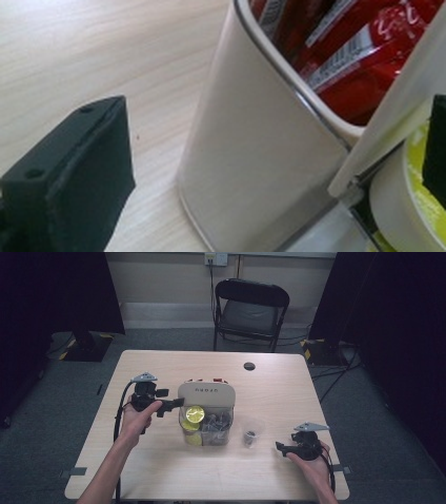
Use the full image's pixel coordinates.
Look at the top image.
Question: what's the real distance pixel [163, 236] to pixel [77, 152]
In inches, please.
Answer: roughly 6.0 in

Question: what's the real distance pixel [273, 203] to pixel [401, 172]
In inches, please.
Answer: roughly 1.8 in

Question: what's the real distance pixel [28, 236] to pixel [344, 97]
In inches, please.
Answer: roughly 3.8 in

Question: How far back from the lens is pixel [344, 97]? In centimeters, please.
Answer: roughly 12.5 cm

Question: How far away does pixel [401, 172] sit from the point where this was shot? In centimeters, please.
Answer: roughly 13.1 cm

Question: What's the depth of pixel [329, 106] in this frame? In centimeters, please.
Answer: roughly 13.0 cm

